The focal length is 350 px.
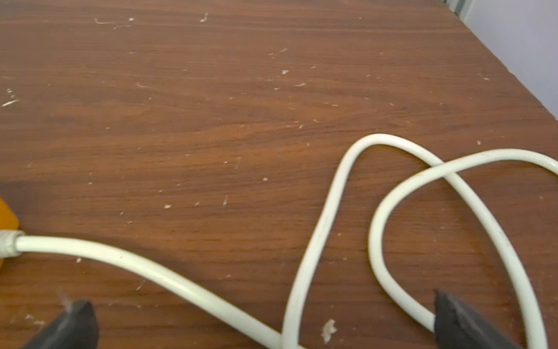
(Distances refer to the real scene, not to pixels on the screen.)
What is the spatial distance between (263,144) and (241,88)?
0.226ft

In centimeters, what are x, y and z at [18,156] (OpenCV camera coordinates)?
(-18.5, -1.2, 23.3)

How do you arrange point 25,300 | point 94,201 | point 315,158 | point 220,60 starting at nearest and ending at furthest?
point 25,300 < point 94,201 < point 315,158 < point 220,60

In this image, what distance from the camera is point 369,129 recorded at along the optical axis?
273 millimetres

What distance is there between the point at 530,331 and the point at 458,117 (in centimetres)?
15.7

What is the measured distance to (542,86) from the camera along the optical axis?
35.4cm

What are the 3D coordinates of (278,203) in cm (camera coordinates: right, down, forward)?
(0.0, 1.6, 22.3)

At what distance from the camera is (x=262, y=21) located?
38.1 cm

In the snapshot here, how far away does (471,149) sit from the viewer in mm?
264

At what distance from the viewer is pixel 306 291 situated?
0.176 m

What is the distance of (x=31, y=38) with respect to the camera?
0.334m

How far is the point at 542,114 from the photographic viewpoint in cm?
29.7

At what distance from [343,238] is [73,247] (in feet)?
0.489

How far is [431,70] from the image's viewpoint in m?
0.332

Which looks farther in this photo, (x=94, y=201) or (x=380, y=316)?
(x=94, y=201)

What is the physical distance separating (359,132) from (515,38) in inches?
9.66

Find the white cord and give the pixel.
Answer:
(172, 284)

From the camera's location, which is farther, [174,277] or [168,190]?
[168,190]
